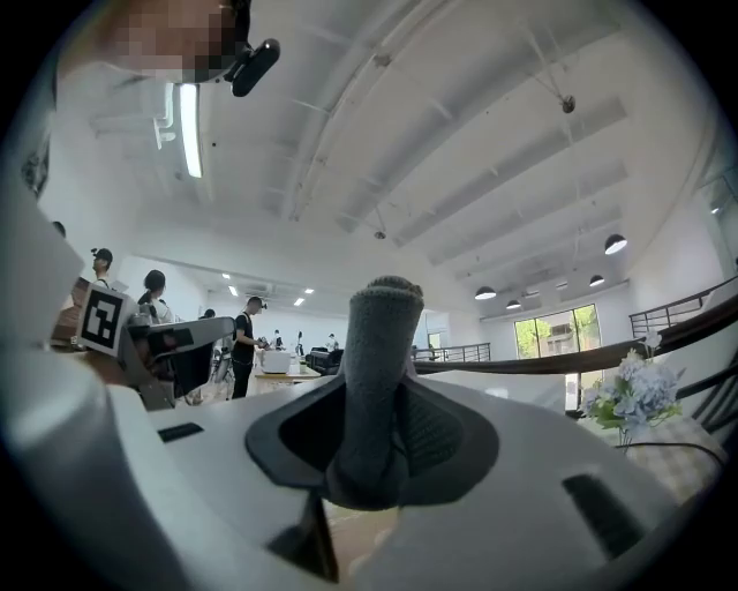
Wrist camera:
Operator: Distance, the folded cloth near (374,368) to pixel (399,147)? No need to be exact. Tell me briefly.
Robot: They're about 283 cm apart.
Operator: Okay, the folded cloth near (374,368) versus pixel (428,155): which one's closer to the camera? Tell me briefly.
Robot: Looks like the folded cloth near (374,368).
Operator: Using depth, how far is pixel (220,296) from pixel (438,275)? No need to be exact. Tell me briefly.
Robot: roughly 757 cm
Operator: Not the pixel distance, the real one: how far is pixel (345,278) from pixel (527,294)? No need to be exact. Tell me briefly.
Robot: ~580 cm
